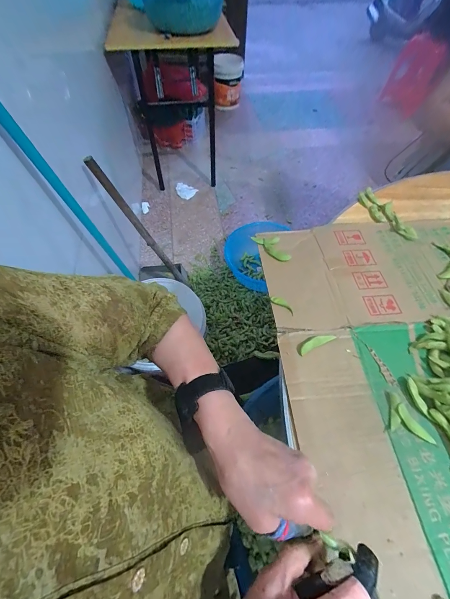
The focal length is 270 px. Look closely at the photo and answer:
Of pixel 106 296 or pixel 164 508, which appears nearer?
pixel 164 508

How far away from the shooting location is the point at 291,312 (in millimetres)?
430

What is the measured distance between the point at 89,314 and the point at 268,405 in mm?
393

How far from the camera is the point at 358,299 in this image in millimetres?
446

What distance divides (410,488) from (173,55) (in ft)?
6.836

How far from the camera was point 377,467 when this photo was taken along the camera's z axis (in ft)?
1.050

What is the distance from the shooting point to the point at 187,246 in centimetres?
157.2

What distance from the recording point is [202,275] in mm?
1438

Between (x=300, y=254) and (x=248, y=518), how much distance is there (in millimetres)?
400

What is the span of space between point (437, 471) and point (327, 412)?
13.5 centimetres

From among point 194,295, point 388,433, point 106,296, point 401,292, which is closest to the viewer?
point 106,296

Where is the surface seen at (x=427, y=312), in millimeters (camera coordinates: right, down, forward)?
(326, 21, 431)

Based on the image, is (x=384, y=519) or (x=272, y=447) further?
(x=384, y=519)

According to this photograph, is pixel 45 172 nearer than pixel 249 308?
Yes

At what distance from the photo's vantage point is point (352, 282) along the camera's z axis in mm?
466

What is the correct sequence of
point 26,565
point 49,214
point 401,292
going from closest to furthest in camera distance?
point 26,565 < point 401,292 < point 49,214

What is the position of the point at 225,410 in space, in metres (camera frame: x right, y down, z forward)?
(0.000, 0.113, 0.272)

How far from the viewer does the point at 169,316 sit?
0.330 metres

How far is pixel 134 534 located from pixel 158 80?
1.657 metres

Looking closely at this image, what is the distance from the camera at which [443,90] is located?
73.8 centimetres

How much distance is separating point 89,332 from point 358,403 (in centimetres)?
34.2

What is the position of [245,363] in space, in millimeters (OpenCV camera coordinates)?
(47, 147, 615)

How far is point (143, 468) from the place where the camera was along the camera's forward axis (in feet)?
0.719
